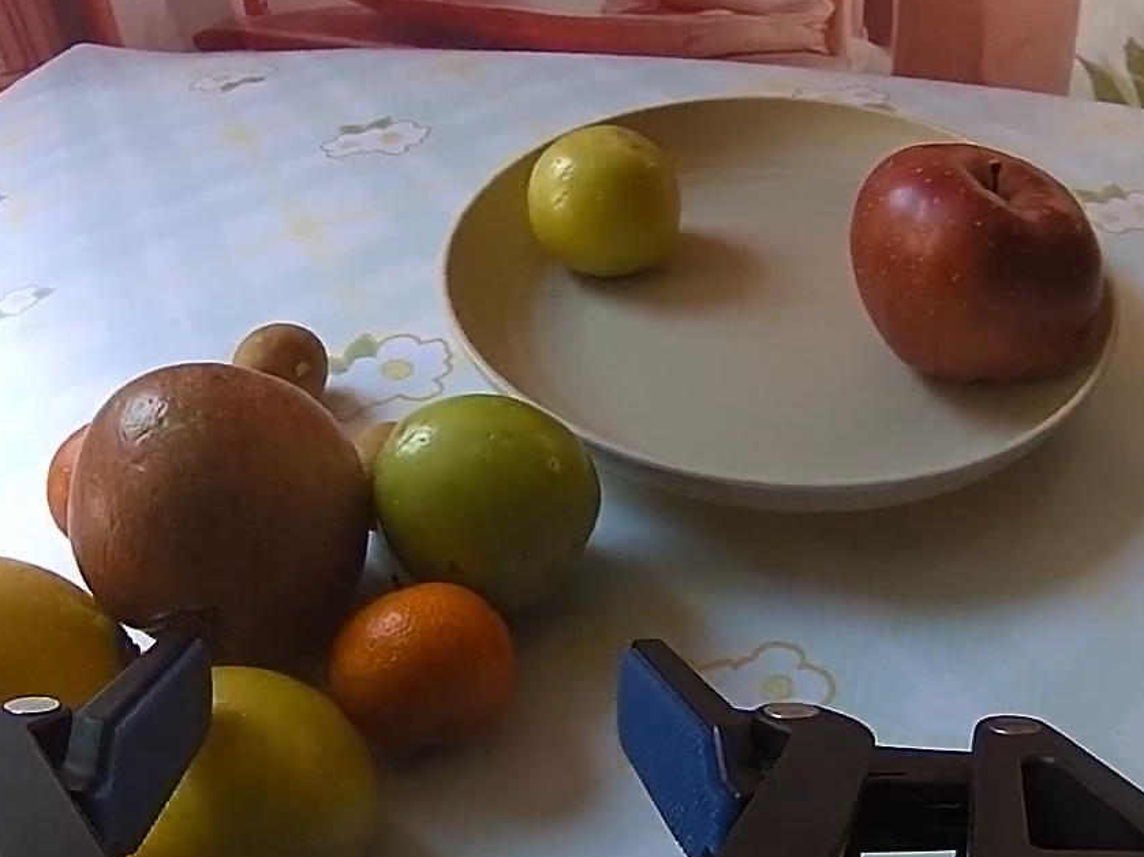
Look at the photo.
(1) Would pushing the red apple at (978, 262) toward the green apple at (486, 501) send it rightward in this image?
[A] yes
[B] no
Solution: B
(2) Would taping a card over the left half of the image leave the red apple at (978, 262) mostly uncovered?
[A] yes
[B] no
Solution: A
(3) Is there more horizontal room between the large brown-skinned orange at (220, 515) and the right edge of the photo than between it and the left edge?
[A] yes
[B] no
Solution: A
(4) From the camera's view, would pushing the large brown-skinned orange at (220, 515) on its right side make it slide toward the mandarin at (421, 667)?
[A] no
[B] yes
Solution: A
